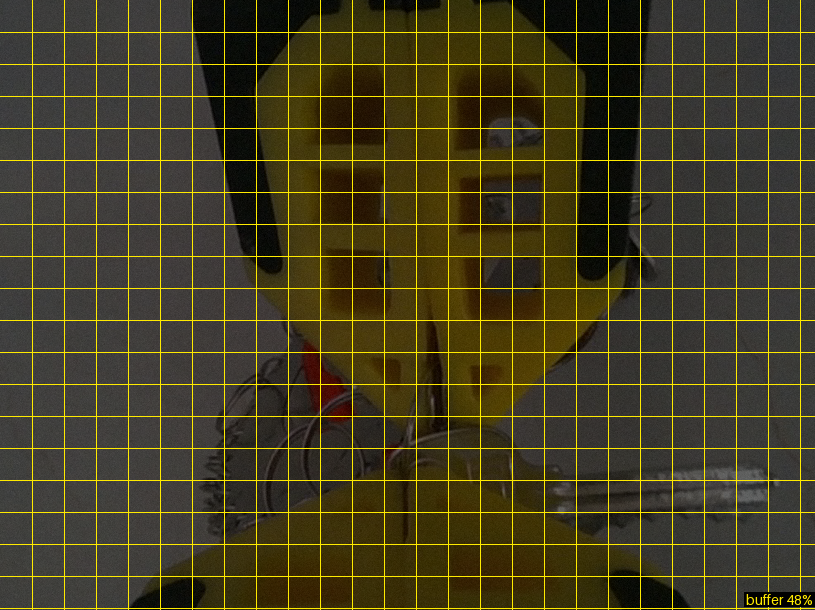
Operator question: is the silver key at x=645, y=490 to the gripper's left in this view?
no
